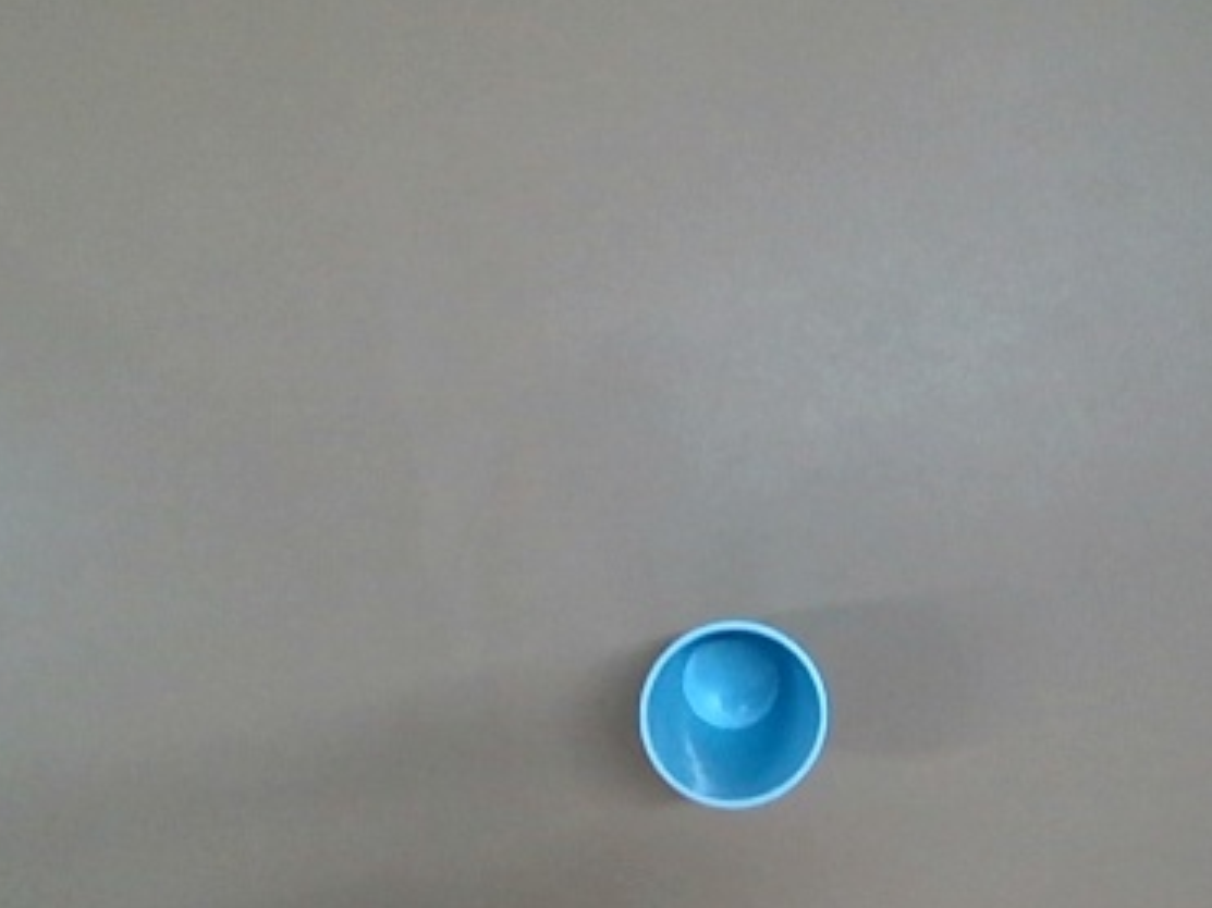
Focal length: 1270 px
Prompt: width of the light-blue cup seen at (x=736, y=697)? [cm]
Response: 8.8

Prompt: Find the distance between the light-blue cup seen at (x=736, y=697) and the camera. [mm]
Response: 627

